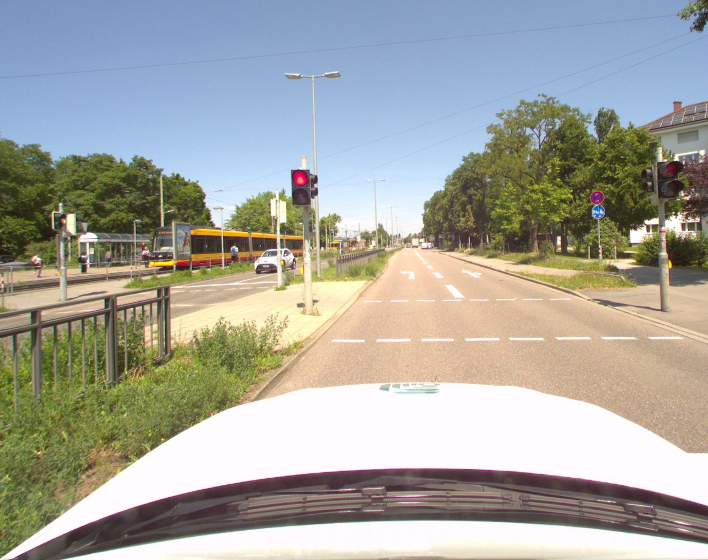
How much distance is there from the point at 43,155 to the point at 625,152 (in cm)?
8798

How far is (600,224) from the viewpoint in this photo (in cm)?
2419

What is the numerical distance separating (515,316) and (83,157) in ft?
224

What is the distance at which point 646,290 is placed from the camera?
917 centimetres

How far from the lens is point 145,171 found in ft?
190

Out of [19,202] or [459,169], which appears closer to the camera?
[459,169]

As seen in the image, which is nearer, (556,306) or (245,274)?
(556,306)

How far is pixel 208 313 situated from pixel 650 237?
63.0ft

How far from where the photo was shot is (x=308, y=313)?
823cm

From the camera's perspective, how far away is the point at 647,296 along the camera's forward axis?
8.45 metres

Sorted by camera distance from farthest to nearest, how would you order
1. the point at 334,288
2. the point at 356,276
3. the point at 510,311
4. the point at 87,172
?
the point at 87,172 > the point at 356,276 > the point at 334,288 > the point at 510,311

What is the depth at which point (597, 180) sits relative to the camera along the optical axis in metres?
29.3

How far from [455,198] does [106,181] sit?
49.2 metres

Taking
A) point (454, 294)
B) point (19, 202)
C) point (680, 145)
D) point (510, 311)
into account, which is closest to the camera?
point (510, 311)

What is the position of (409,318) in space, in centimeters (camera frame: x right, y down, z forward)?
(116, 76, 757)

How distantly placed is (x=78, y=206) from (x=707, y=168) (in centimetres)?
6975

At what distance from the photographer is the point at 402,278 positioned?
1636 cm

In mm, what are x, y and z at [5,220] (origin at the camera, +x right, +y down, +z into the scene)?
(-54845, -9873, 67389)

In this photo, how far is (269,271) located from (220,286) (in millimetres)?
9300

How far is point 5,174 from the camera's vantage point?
246 feet

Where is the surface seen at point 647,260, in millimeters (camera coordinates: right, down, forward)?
(14328, -887, 16337)

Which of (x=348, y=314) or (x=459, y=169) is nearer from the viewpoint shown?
(x=348, y=314)

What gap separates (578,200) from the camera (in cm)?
2914
